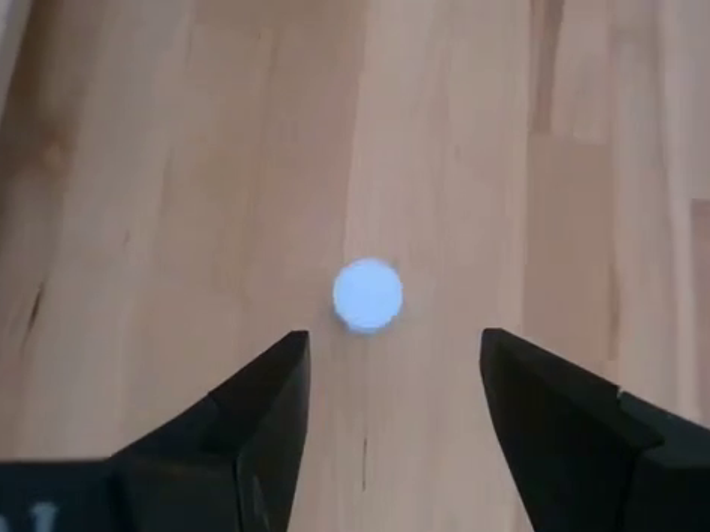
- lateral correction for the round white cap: Left by 0.4 cm.
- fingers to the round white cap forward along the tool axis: 7.5 cm.
